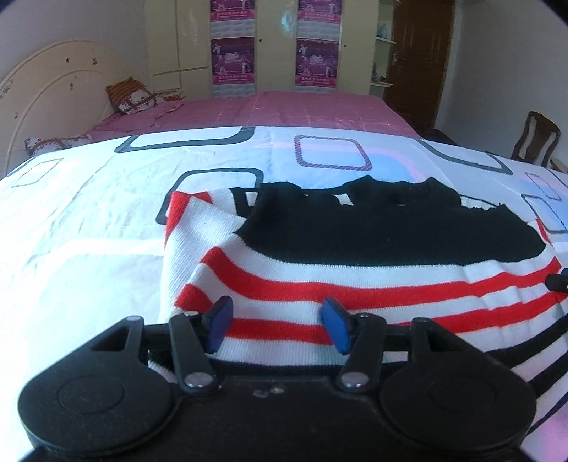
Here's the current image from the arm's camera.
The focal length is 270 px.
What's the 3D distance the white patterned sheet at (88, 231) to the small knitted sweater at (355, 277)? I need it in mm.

Roughly 263 mm.

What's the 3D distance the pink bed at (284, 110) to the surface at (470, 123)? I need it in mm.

Roughly 2351 mm.

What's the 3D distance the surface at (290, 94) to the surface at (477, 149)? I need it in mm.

Roughly 2116 mm.

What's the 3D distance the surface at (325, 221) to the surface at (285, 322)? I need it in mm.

Roughly 104 mm.

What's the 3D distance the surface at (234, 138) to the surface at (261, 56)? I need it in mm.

Roughly 2068 mm.

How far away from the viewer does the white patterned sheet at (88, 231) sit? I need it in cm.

Roughly 22.8 cm.

